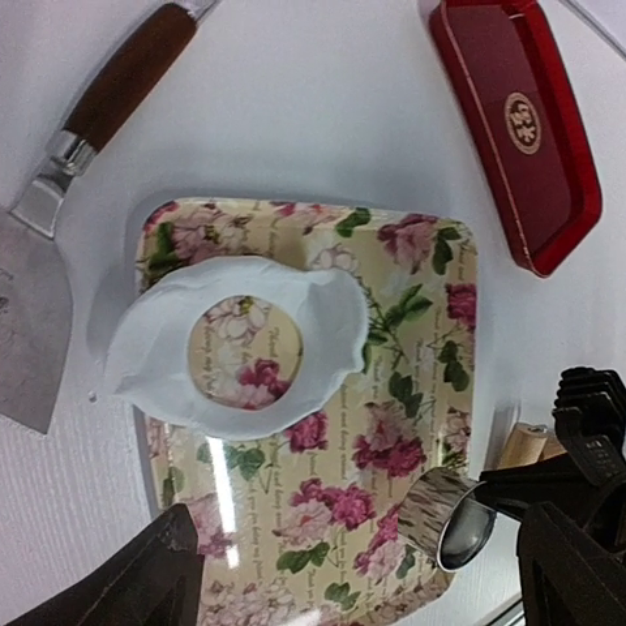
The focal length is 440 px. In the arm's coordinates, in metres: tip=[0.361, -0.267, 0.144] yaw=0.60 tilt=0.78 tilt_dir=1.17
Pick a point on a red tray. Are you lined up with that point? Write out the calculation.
Red tray: pixel (521, 131)
Going straight down, the gripper lands at: (198, 412)
Error right in the picture: about 0.269 m
Error up in the picture: about 0.186 m
Picture right, in the arm's axes = (cos(yaw), sin(yaw)) = (cos(0.60), sin(0.60)) = (0.825, 0.565)
Picture up, in the arm's axes = (-sin(yaw), cos(yaw)) = (-0.565, 0.825)
Move = error right * picture right + error up * picture up = 0.269 * (0.825, 0.565) + 0.186 * (-0.565, 0.825) = (0.117, 0.305) m
Target = tip + move = (0.361, -0.267) + (0.117, 0.305) = (0.478, 0.038) m
Distance to move = sqrt(0.117^2 + 0.305^2) = 0.327 m
Lined up (within 0.02 m)? 0.327 >= 0.02, so no
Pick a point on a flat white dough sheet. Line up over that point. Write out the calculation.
Flat white dough sheet: pixel (338, 333)
Going straight down, the gripper lands at: (198, 412)
Error right in the picture: about 0.071 m
Error up in the picture: about 0.031 m
Picture right, in the arm's axes = (cos(yaw), sin(yaw)) = (cos(0.60), sin(0.60)) = (0.825, 0.565)
Picture up, in the arm's axes = (-sin(yaw), cos(yaw)) = (-0.565, 0.825)
Move = error right * picture right + error up * picture up = 0.071 * (0.825, 0.565) + 0.031 * (-0.565, 0.825) = (0.041, 0.066) m
Target = tip + move = (0.361, -0.267) + (0.041, 0.066) = (0.402, -0.201) m
Distance to move = sqrt(0.041^2 + 0.066^2) = 0.078 m
Lined up before the move (within 0.02 m)? 0.078 >= 0.02, so no
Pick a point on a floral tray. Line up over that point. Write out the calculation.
Floral tray: pixel (403, 391)
Going straight down, the gripper lands at: (198, 412)
Error right in the picture: about 0.136 m
Error up in the picture: about -0.014 m, ignoring height (the point only appears above the landing spot because of the viewpoint)
Picture right, in the arm's axes = (cos(yaw), sin(yaw)) = (cos(0.60), sin(0.60)) = (0.825, 0.565)
Picture up, in the arm's axes = (-sin(yaw), cos(yaw)) = (-0.565, 0.825)
Move = error right * picture right + error up * picture up = 0.136 * (0.825, 0.565) + (-0.014) * (-0.565, 0.825) = (0.120, 0.065) m
Target = tip + move = (0.361, -0.267) + (0.120, 0.065) = (0.481, -0.202) m
Distance to move = sqrt(0.120^2 + 0.065^2) = 0.136 m
Lined up before the move (within 0.02 m)? 0.136 >= 0.02, so no
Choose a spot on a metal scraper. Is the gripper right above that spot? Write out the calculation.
Metal scraper: pixel (5, 313)
Going straight down, the gripper lands at: (198, 412)
Error right in the picture: about -0.082 m
Error up in the picture: about 0.047 m
Picture right, in the arm's axes = (cos(yaw), sin(yaw)) = (cos(0.60), sin(0.60)) = (0.825, 0.565)
Picture up, in the arm's axes = (-sin(yaw), cos(yaw)) = (-0.565, 0.825)
Move = error right * picture right + error up * picture up = -0.082 * (0.825, 0.565) + 0.047 * (-0.565, 0.825) = (-0.094, -0.008) m
Target = tip + move = (0.361, -0.267) + (-0.094, -0.008) = (0.267, -0.275) m
Distance to move = sqrt((-0.094)^2 + (-0.008)^2) = 0.094 m
Lined up (within 0.02 m)? 0.094 >= 0.02, so no
